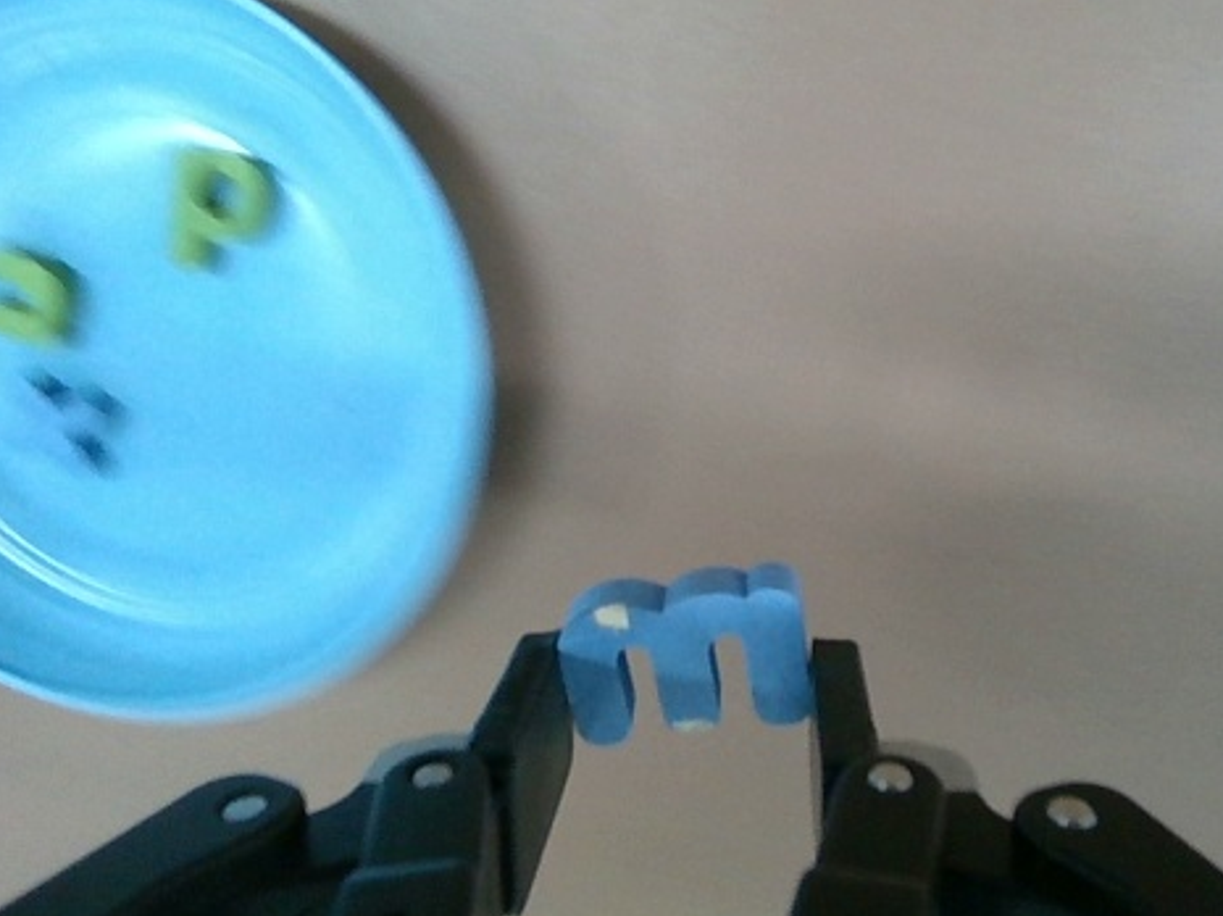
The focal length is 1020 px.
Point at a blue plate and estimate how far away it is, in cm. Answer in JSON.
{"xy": [195, 354], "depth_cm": 27.6}
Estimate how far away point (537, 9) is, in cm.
25.5
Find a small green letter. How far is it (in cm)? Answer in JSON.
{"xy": [224, 190], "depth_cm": 26.5}
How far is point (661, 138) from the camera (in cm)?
25.9
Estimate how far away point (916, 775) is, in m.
0.117
